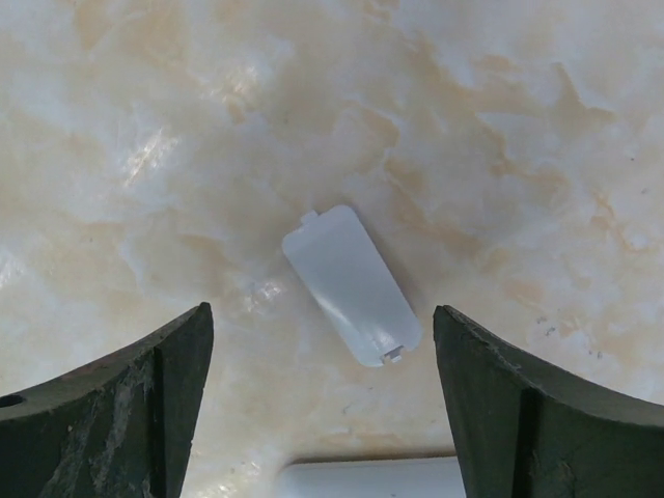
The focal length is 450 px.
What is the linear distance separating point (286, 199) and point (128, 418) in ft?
0.270

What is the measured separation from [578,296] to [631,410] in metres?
0.115

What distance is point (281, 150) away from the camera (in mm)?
141

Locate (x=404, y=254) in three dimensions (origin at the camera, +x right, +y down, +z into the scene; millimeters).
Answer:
(26, 2, 159)

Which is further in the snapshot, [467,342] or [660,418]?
[467,342]

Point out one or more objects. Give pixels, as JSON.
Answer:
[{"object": "remote", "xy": [372, 478]}]

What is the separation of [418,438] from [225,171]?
0.140 metres

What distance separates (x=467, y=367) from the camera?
0.113 metres

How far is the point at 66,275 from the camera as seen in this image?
0.498 feet

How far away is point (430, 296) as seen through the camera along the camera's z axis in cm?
16.6

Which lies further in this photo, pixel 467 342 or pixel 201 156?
pixel 201 156

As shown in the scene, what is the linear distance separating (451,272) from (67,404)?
12.7cm

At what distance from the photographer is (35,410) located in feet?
0.214

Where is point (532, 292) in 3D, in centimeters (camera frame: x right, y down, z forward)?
(7.6, 1.6, 16.9)

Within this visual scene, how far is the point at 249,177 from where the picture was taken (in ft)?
0.470

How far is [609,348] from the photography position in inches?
7.22

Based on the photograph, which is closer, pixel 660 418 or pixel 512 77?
pixel 660 418

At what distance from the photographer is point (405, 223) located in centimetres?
15.4
